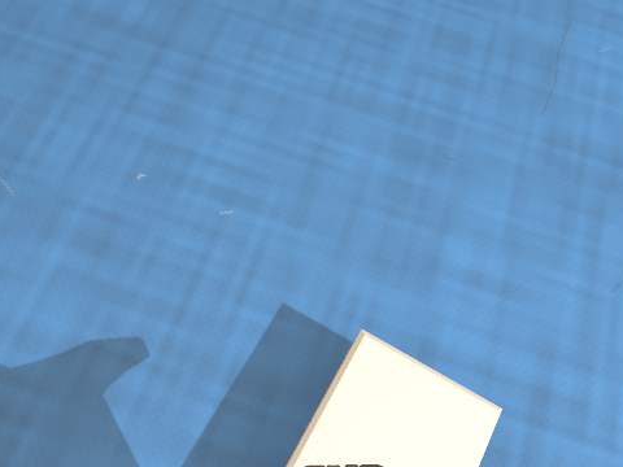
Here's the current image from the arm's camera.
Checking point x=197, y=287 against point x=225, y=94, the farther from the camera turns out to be point x=225, y=94.
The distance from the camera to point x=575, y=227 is 19.3 cm.
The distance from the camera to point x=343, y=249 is 18.3 cm.
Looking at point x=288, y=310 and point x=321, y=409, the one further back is point x=288, y=310.
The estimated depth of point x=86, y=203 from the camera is 18.3 cm.
